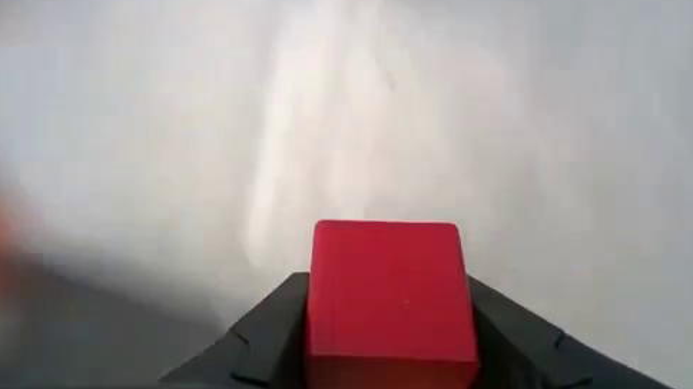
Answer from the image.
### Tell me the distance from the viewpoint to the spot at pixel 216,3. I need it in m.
0.257 meters

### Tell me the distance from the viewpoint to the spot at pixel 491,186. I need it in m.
0.234 meters

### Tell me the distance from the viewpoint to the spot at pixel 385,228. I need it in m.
0.091 meters

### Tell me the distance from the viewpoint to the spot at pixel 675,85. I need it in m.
0.233 meters

